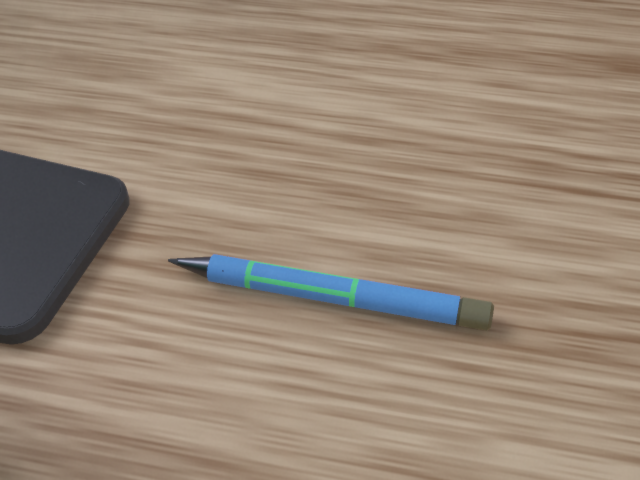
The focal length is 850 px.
- Which is closest to the camera between the surface at (x=297, y=71) and the surface at (x=223, y=358)? Answer in a sentence.
- Between the surface at (x=297, y=71) and the surface at (x=223, y=358), the lens is nearest to the surface at (x=223, y=358).
- Estimate depth: the pen at (x=342, y=290). Answer in a sentence.
- The depth of the pen at (x=342, y=290) is 0.270 m.
- Report the point-to-point distance between the pen at (x=342, y=290) and the surface at (x=67, y=287). Answer in a sentence.
- Measured in 3D, the distance from the pen at (x=342, y=290) to the surface at (x=67, y=287) is 0.091 m.
- What distance separates the surface at (x=97, y=198) from the camera? Answer in a sentence.
- The distance from the camera to the surface at (x=97, y=198) is 0.302 m.
